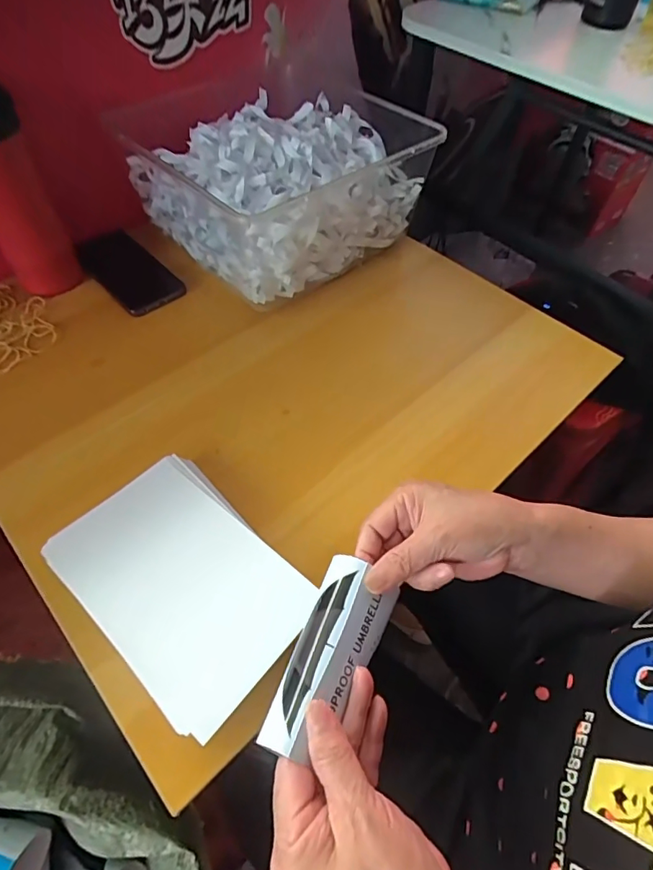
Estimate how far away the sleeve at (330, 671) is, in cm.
28.9
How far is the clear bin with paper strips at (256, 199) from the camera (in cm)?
59.6
